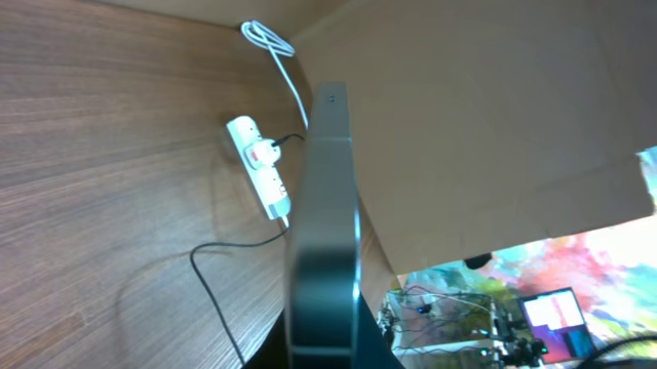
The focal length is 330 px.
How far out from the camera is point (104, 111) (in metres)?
0.43

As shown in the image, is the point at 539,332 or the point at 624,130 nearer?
the point at 624,130

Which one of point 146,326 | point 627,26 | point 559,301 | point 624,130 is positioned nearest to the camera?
point 146,326

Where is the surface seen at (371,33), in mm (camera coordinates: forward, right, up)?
(850, 108, 392)

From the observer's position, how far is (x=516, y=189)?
2.718 feet

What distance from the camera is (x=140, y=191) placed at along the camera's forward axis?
0.44 metres

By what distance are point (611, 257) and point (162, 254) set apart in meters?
2.56

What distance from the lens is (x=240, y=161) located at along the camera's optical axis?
0.63m

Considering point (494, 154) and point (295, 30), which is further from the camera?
point (295, 30)

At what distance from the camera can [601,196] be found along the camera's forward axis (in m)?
0.77

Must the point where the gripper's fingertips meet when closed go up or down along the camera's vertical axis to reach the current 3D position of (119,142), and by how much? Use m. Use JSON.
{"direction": "up", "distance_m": 0.091}

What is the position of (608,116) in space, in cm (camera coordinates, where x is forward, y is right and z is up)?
(71.6, 60.8, 15.2)

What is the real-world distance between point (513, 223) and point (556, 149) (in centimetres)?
21.1

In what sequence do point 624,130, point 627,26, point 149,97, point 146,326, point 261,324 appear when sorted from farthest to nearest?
point 624,130
point 627,26
point 261,324
point 149,97
point 146,326

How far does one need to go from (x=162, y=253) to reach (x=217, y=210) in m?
0.12

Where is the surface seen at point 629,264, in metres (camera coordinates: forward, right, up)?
(2.011, 1.838, -0.485)

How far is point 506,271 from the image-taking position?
2.29 metres

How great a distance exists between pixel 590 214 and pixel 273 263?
0.75m

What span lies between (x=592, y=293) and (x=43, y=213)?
2.76 metres

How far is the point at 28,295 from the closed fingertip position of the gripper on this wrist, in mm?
368

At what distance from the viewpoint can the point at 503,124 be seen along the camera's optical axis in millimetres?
797

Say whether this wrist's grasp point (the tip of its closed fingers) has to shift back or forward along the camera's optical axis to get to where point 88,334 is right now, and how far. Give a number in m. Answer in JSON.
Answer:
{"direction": "forward", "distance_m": 0.248}

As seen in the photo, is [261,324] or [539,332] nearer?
[261,324]

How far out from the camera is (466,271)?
2.39 metres

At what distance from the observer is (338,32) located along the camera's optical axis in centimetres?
88.2

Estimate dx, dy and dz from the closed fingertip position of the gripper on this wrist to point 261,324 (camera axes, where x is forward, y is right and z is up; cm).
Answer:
(44.3, -10.9, -19.1)

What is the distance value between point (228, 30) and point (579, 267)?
96.58 inches
